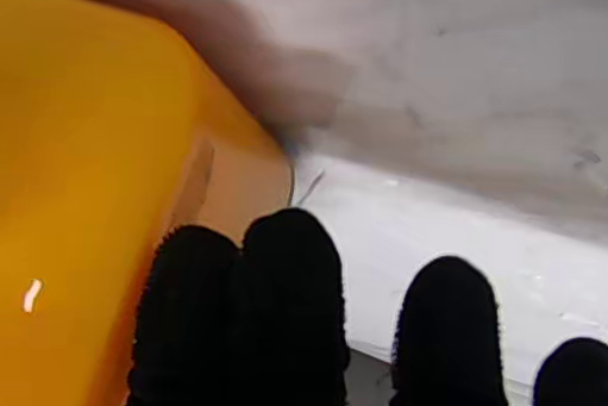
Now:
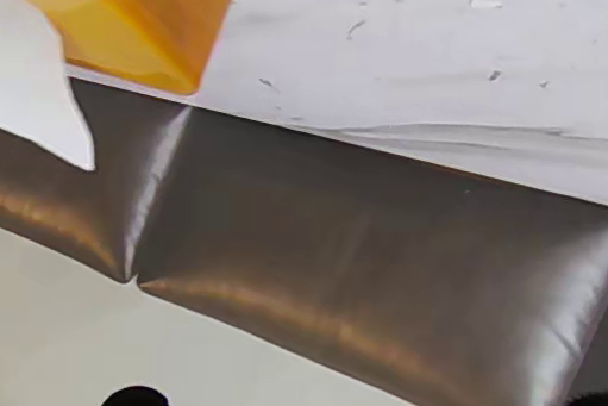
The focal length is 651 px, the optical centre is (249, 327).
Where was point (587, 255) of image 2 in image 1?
out of view
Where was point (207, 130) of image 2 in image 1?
hidden
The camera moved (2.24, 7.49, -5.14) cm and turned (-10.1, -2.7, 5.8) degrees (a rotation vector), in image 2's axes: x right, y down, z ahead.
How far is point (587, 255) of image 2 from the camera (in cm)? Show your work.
Match in image 1: out of view, so can't triangulate
Depth by eye ≈ 47.7 cm
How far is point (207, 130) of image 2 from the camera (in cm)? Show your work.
Match in image 1: hidden, so can't triangulate
Depth by eye ≈ 60.5 cm
